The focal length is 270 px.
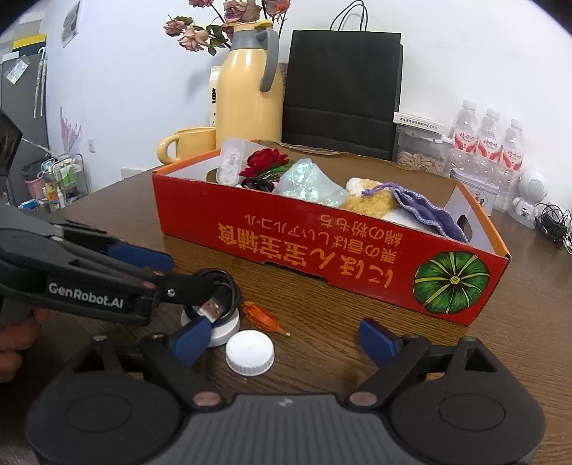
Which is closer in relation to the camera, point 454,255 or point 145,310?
point 145,310

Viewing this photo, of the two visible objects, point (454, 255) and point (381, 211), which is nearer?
point (454, 255)

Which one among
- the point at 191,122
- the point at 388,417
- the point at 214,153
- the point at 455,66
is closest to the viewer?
the point at 388,417

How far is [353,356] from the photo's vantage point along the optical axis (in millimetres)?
162

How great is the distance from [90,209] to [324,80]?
0.522 m

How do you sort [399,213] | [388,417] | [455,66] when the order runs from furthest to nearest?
[455,66]
[399,213]
[388,417]

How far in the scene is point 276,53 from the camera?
14.25 inches

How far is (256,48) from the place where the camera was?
38.9 centimetres

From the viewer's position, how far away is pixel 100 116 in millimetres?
1017

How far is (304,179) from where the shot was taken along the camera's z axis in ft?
0.646

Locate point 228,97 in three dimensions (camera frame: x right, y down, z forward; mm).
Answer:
(-113, -308, 436)

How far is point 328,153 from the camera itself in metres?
0.378

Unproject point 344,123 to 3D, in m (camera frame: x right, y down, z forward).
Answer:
(0.123, -0.284, 0.505)

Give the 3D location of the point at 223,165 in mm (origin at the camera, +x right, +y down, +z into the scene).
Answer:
(-82, -119, 323)

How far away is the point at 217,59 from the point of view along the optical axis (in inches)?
25.66

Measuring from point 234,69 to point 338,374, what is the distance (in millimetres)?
516

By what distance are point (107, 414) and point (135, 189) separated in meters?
0.463

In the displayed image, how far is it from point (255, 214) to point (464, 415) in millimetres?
192

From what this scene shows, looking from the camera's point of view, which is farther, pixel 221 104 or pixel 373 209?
pixel 221 104

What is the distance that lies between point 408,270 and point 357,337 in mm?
61

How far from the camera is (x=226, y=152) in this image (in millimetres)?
318

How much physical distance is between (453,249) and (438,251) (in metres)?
0.012

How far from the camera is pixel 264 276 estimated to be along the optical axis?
0.742 ft
